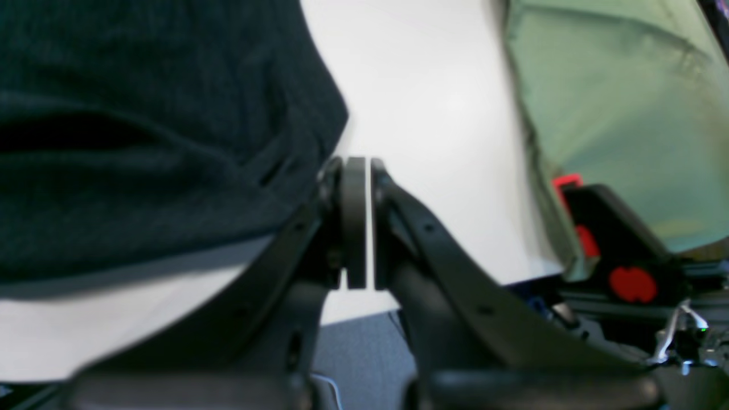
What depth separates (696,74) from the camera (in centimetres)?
36.3

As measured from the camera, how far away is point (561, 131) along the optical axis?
232 mm

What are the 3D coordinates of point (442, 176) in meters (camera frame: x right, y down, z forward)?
(0.045, -0.017, 0.183)

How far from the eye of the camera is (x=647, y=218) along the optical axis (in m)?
0.251

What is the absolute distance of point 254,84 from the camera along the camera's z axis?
0.482 ft

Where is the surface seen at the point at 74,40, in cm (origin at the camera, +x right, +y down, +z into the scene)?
(-11.8, -6.7, 12.4)

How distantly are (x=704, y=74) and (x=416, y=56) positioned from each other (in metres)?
0.431

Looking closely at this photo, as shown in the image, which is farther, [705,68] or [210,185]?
[705,68]

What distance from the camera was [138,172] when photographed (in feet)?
0.382

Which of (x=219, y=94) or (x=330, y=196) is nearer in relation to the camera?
(x=330, y=196)

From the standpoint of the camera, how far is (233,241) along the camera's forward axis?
122 mm

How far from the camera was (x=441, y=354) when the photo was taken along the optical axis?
66 millimetres

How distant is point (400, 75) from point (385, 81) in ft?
0.041

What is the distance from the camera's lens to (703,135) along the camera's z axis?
0.340m

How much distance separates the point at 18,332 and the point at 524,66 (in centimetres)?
30.5

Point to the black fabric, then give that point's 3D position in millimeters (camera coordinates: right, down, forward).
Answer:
(142, 142), at (-86, -24, 120)

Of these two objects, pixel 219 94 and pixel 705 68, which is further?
pixel 705 68

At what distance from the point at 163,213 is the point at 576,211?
0.231 m
